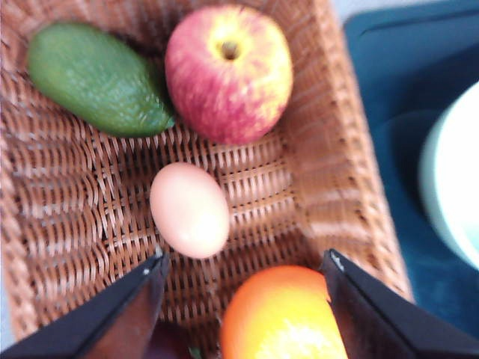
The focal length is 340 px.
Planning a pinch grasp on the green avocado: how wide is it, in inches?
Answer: 2 inches
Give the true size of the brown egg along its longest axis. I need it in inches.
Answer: 2 inches
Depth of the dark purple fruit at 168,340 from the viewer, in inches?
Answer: 7 inches
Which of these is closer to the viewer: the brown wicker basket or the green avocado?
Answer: The green avocado
